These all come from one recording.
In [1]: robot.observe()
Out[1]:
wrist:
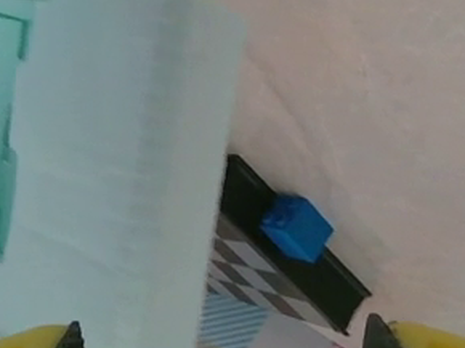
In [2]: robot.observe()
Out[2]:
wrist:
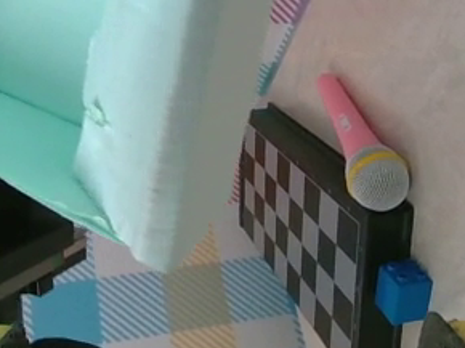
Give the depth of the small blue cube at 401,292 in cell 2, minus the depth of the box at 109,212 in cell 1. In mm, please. 363 mm
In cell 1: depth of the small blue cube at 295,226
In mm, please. 468 mm
